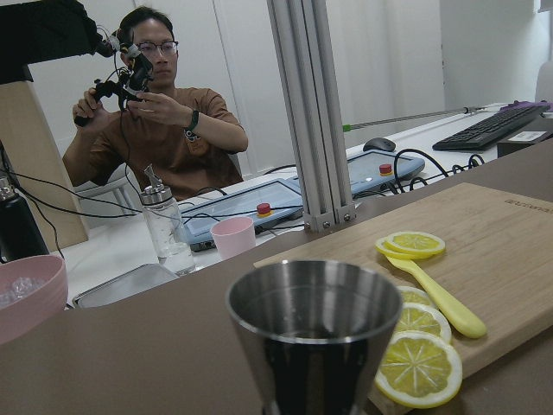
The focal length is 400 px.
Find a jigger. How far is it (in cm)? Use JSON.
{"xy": [315, 322], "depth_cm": 18.7}
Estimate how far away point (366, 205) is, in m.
0.582
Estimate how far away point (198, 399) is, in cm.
30.6
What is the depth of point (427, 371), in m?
0.260
